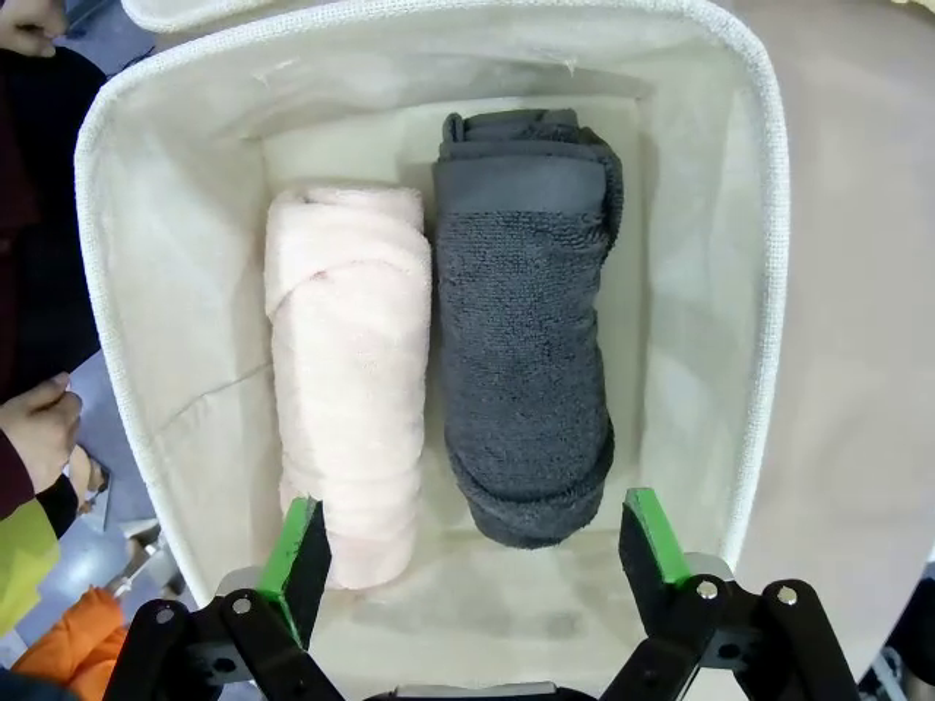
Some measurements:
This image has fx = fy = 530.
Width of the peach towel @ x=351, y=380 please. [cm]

7.3 cm.

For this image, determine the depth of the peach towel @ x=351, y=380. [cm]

23.2 cm.

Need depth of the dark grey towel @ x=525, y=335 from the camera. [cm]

21.0 cm.

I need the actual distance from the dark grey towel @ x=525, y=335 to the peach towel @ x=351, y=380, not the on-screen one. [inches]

3.1 in.

